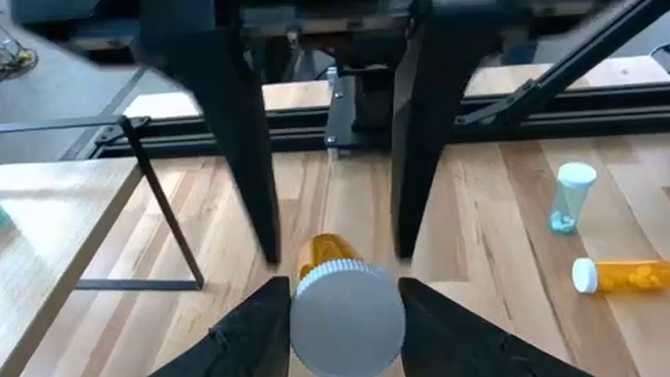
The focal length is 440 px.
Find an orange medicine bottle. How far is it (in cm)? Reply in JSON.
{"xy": [349, 306], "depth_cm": 9.5}
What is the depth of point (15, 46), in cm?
355.3
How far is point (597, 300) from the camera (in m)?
0.334
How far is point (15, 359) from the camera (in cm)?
20.3
